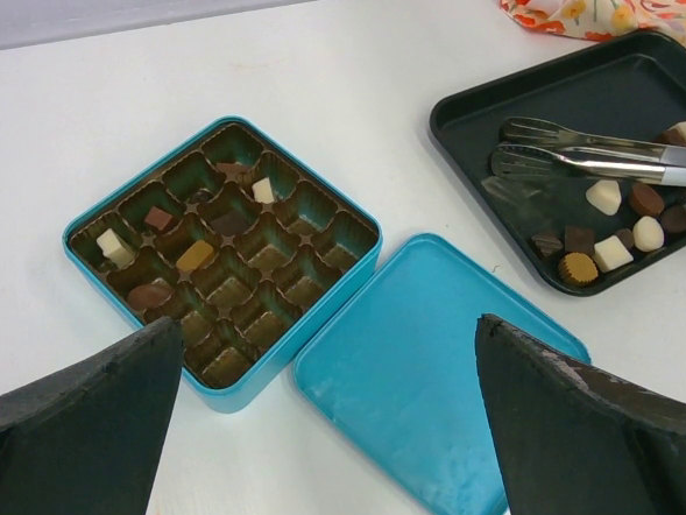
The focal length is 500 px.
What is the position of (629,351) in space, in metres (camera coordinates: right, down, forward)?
(0.241, 0.079, 0.425)

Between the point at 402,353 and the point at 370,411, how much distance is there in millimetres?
53

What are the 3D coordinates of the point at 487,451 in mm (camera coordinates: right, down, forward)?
(108, 145, 375)

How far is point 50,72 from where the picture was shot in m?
0.521

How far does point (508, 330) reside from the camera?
12.5 centimetres

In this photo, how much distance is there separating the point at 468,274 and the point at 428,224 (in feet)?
0.200

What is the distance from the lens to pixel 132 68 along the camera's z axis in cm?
53.2

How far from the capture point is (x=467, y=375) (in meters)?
0.401

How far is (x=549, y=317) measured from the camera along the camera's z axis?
1.393 feet

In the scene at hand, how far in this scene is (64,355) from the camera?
0.384 metres

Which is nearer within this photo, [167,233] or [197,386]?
[197,386]

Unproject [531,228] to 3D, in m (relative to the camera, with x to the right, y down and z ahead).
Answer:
(0.176, -0.027, 0.473)

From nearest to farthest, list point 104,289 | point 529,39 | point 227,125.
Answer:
1. point 104,289
2. point 227,125
3. point 529,39

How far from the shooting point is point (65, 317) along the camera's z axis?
39.9cm

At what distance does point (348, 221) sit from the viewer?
1.347 feet

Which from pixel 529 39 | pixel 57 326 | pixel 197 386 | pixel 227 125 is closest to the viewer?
pixel 197 386

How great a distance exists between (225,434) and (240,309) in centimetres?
9.4

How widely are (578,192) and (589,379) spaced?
1.484 ft

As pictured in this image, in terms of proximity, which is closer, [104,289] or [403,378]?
[104,289]

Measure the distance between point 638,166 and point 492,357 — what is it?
0.394 meters

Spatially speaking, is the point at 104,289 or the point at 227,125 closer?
the point at 104,289

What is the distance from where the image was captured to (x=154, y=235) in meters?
0.394

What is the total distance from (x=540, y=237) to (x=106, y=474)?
42.7cm
